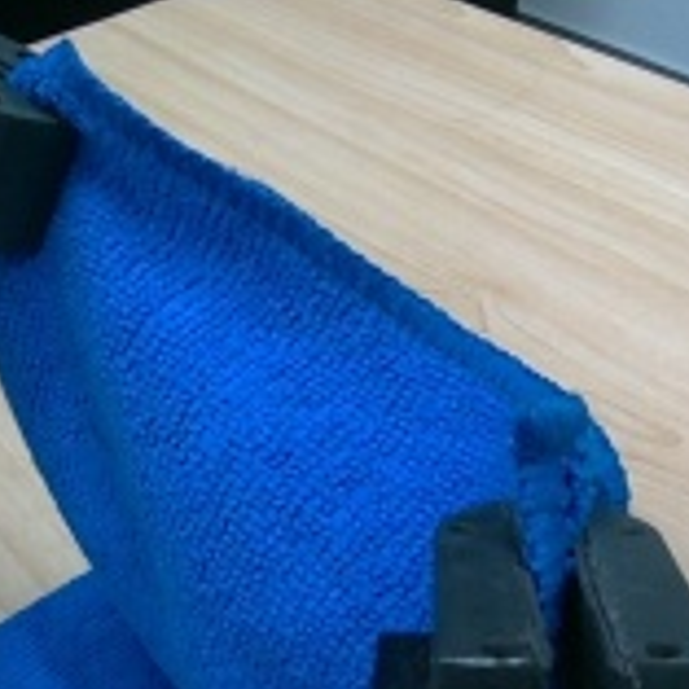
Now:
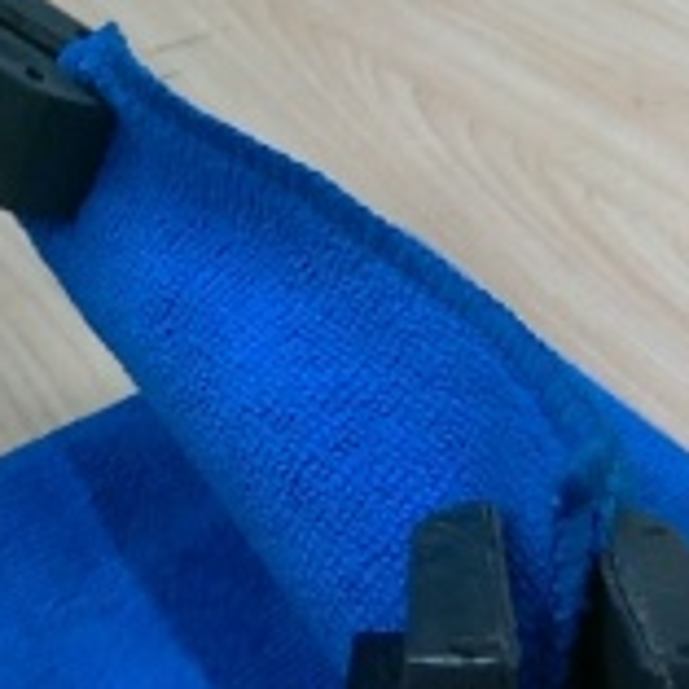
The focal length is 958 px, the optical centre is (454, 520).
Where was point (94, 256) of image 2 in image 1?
moved
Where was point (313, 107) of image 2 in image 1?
hidden
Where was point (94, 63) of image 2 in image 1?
moved
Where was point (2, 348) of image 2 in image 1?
out of view
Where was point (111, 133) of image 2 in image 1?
on the gripper
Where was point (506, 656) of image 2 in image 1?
on the gripper
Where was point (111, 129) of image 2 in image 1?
on the gripper
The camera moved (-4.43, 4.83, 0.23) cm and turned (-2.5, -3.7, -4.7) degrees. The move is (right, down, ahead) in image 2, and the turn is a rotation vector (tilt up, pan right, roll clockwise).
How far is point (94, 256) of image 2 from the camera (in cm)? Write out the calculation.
In image 1: it moved, so can't triangulate
Depth by eye ≈ 15.2 cm
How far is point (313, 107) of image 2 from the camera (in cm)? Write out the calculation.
In image 1: hidden, so can't triangulate
Depth by eye ≈ 31.5 cm
